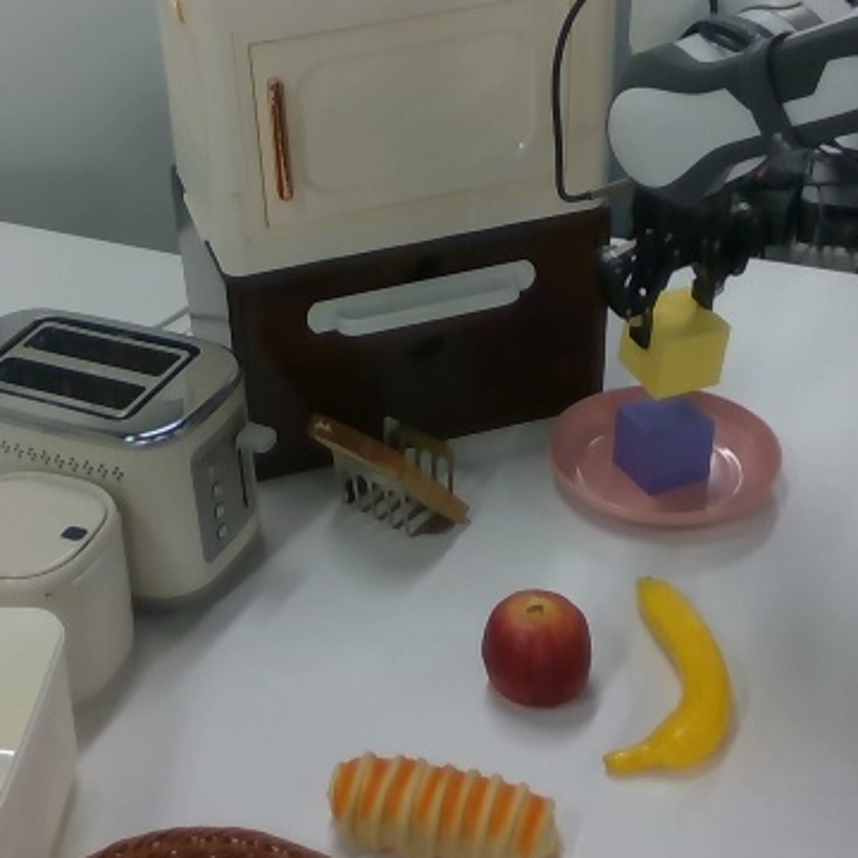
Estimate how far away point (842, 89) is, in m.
0.794
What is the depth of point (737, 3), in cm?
95.6
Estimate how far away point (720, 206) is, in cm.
109.2
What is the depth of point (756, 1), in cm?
94.2
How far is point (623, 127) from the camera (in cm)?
92.9
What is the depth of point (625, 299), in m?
1.149
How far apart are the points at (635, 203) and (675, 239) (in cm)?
4.5
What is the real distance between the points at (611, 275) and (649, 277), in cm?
4.5
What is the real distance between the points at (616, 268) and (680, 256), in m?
0.054
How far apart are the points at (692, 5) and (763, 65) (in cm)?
15.8
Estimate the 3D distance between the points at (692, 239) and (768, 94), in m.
0.312
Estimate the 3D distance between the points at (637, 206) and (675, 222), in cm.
3.4
